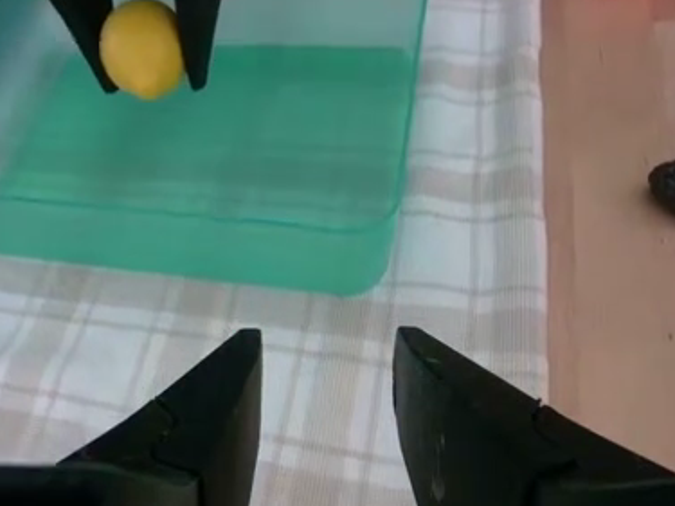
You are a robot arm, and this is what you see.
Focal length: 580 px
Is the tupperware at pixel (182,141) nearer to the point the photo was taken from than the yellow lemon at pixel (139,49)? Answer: No.
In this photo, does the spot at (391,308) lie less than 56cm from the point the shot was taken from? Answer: Yes.
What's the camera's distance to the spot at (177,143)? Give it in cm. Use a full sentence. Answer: In this image, the depth of the spot at (177,143) is roughly 33.1cm.
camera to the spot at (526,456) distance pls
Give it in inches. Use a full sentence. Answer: From where the picture was taken, the spot at (526,456) is about 2.5in away.
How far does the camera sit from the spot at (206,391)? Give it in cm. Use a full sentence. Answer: The z-distance from the camera to the spot at (206,391) is 7.7cm.
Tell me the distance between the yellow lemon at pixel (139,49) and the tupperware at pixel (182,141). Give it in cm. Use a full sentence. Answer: Between the yellow lemon at pixel (139,49) and the tupperware at pixel (182,141), the distance is 8.4cm.
